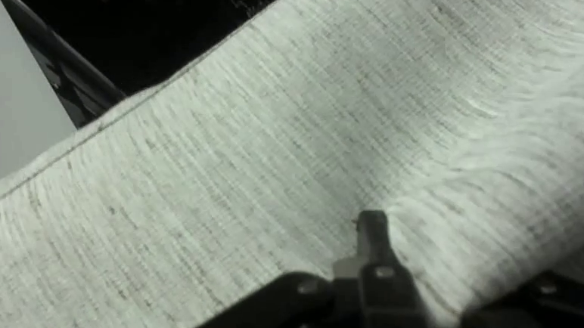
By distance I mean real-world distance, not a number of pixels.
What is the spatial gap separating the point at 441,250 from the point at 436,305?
0.01 m

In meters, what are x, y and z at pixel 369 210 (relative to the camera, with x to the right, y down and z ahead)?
(0.025, 0.015, 0.183)

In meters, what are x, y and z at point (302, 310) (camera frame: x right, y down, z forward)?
(0.002, 0.030, 0.112)

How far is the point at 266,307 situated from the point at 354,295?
0.078 ft

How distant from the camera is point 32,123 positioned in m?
1.52

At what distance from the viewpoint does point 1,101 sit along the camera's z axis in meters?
1.55

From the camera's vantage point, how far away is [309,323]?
0.12 metres

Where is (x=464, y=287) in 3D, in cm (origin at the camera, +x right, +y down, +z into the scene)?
(3.7, 2.6, 11.8)

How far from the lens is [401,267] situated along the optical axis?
0.13 metres

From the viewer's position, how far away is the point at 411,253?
13.5 centimetres

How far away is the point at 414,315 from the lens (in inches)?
4.07

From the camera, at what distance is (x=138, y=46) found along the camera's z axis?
1539mm

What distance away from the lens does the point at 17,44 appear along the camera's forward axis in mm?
1593

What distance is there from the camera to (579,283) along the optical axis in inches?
4.76
